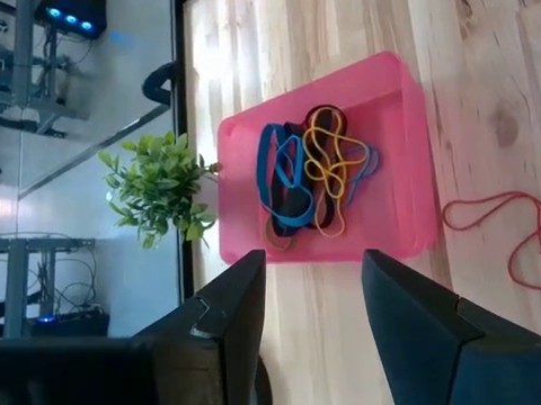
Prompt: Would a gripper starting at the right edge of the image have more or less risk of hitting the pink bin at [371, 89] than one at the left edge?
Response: more

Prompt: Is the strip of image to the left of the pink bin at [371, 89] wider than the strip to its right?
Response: yes

